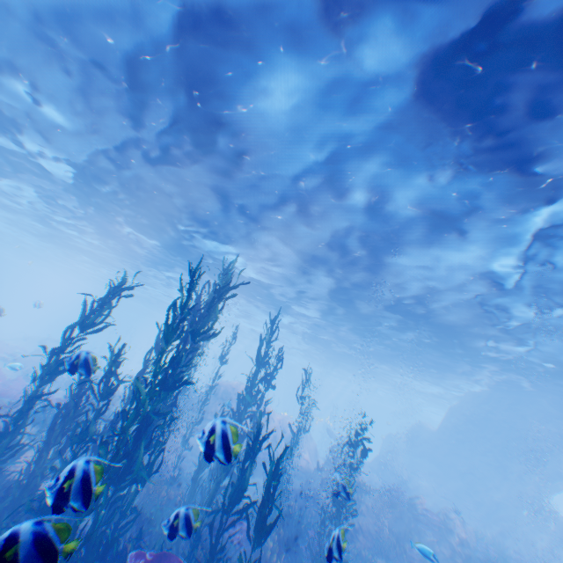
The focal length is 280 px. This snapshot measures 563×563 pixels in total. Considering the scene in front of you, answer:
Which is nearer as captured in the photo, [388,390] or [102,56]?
[102,56]

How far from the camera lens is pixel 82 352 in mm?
6336

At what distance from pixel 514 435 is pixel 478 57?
3034 centimetres

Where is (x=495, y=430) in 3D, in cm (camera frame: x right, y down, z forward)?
(1957, 1362, 2572)

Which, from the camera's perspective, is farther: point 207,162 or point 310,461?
point 310,461

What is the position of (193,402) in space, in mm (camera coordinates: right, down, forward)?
(-7086, 9695, 22562)

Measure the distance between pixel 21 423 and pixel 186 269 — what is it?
726 inches

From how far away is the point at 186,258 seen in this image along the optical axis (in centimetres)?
2220

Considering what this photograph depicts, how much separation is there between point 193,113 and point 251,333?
3796 cm

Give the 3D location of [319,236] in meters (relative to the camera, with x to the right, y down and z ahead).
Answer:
(1.76, -2.08, 12.95)

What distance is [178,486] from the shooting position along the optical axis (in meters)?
12.8

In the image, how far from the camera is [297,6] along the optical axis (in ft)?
18.7

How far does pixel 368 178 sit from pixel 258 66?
14.5ft

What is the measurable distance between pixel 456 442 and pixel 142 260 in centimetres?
3583

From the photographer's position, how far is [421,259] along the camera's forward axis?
39.0 ft

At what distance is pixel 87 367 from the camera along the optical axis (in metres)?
6.23

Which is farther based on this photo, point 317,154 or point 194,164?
point 194,164

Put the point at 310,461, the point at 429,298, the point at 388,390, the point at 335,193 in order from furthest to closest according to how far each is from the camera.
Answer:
the point at 388,390 > the point at 310,461 > the point at 429,298 > the point at 335,193

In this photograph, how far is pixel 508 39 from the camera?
5.10m

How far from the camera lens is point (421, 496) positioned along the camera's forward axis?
51.1 ft

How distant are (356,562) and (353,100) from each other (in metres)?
17.8

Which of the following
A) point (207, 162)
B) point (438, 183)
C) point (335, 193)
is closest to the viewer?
point (438, 183)

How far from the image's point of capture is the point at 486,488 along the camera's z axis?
23891 millimetres
